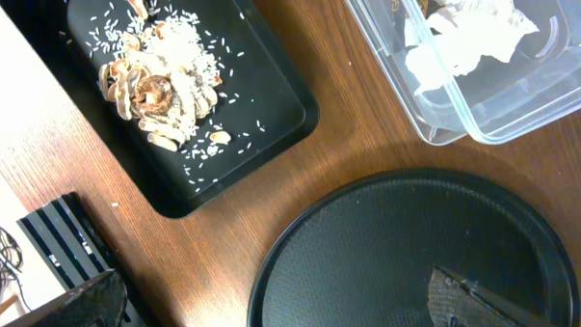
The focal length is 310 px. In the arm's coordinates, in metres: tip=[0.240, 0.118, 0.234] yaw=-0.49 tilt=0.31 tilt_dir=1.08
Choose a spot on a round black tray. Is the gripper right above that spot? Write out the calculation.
Round black tray: pixel (408, 221)
Where the gripper would land: (278, 171)
Gap right in the image ≈ 0.143 m
Gap up in the image ≈ -0.054 m
Image right, in the arm's axes = (cos(yaw), sin(yaw)) = (cos(-0.49), sin(-0.49)) = (0.882, -0.471)
Image up, in the arm's axes = (-sin(yaw), cos(yaw)) = (0.471, 0.882)
Move = gap right * image right + gap up * image up = 0.143 * (0.882, -0.471) + (-0.054) * (0.471, 0.882) = (0.101, -0.115) m
New position = tip + move = (0.240, 0.118) + (0.101, -0.115) = (0.341, 0.003) m
Length of the move = sqrt(0.101^2 + (-0.115)^2) = 0.153 m
Lined up (within 0.02 m)? 0.153 >= 0.02, so no
